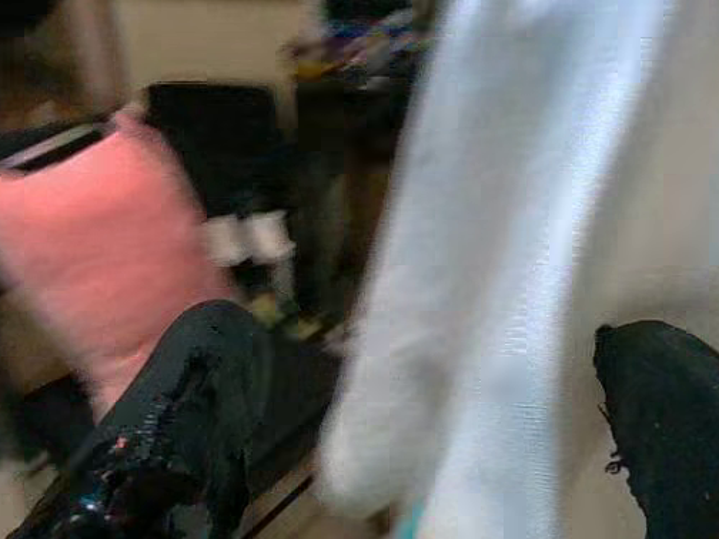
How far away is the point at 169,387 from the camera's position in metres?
0.07

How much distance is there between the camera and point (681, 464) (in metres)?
0.07

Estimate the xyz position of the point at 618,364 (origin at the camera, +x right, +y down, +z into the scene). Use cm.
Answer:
(4.1, 1.5, 9.0)

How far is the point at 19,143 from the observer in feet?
2.62

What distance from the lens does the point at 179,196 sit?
850mm

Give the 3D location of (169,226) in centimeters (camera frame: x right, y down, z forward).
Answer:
(-26.8, -6.1, 82.5)

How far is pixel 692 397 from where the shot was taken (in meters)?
0.07

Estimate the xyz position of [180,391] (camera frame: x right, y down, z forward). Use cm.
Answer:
(-2.2, 1.5, 7.2)

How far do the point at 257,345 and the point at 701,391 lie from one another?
0.211 feet

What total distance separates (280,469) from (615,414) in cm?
75.4

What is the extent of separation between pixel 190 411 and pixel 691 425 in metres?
0.06

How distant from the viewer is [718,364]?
7.7cm

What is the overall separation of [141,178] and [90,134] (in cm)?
10.0

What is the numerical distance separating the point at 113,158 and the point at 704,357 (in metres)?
0.84

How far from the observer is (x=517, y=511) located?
0.305 ft

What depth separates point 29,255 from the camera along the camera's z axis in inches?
28.27

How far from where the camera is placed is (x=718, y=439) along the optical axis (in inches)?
2.65
